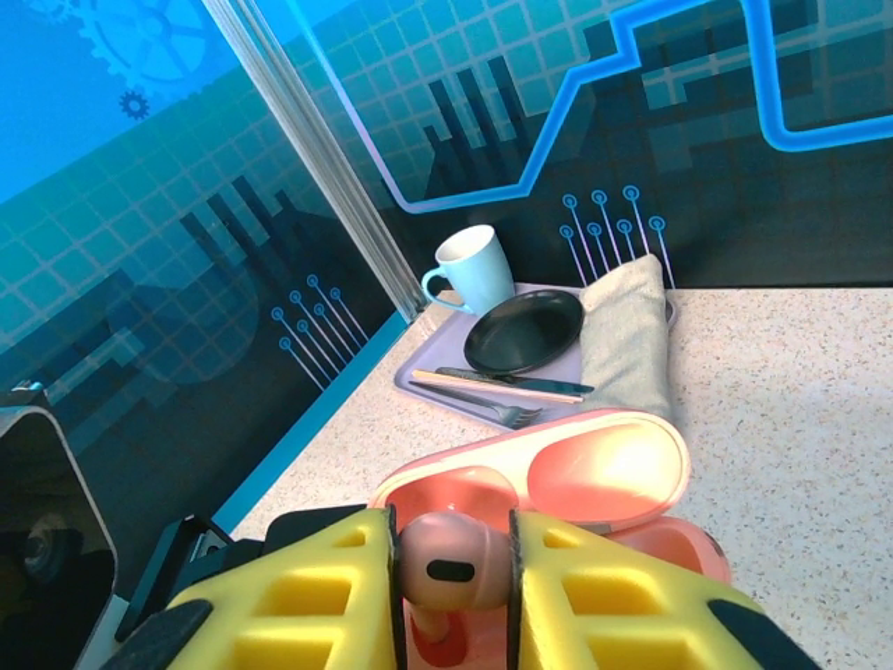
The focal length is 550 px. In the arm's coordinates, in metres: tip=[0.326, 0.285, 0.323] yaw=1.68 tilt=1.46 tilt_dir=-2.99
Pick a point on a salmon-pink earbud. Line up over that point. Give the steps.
Salmon-pink earbud: at (444, 566)
Spot straight below the gripper: (456, 543)
Gap right in the picture ≈ 0.002 m
Gap up in the picture ≈ -0.010 m
Picture right, in the arm's axes = (cos(yaw), sin(yaw)) = (cos(1.68), sin(1.68)) = (-0.109, 0.994)
Picture up, in the arm's axes = (-sin(yaw), cos(yaw)) = (-0.994, -0.109)
Move = gap right · picture right + gap up · picture up = 0.002 · (-0.109, 0.994) + (-0.010) · (-0.994, -0.109) = (0.010, 0.003) m
New position = tip + move = (0.326, 0.285) + (0.010, 0.003) = (0.336, 0.288) m
Length of the move = √(0.010² + 0.003²) = 0.010 m
Already lined up (within 0.02 m)? 0.010 < 0.02, so yes
